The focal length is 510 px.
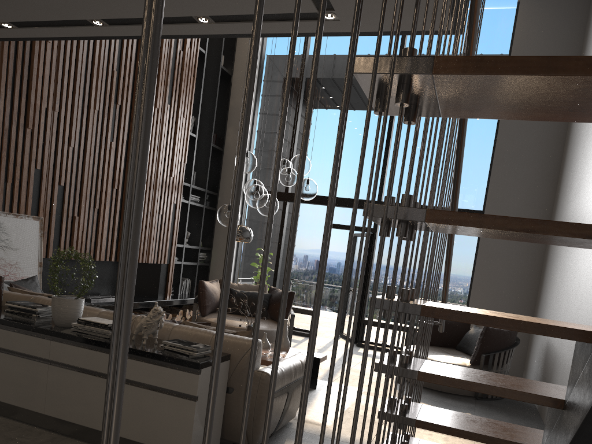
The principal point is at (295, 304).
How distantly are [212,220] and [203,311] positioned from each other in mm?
2938

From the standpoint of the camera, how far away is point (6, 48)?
4.86 m

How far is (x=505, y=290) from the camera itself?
7.89 meters

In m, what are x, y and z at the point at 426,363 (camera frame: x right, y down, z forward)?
(0.45, 0.20, 1.74)

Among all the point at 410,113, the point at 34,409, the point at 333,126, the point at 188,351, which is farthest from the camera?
the point at 333,126

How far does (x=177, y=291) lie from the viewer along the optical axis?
8.72 metres

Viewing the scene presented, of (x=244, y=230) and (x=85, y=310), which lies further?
(x=244, y=230)

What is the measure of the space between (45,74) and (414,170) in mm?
5632

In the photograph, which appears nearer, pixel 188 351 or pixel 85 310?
pixel 188 351

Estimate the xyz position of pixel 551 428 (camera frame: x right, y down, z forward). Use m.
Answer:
(0.79, 0.39, 1.57)

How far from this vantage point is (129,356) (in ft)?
10.6

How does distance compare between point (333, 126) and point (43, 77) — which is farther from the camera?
point (333, 126)

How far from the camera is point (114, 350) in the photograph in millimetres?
346

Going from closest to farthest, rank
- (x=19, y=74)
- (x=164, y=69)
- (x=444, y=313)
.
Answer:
(x=444, y=313)
(x=19, y=74)
(x=164, y=69)

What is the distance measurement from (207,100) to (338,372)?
18.0 ft

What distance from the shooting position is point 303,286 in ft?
30.5

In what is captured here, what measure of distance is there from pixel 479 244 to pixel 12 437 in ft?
22.7

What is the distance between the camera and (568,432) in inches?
52.6

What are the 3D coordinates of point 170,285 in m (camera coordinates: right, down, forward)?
(-2.02, -0.30, 8.18)

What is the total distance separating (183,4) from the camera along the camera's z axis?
269cm

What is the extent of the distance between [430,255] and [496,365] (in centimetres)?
465

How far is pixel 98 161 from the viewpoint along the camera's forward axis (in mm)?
6270

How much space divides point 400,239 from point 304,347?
22.4 feet
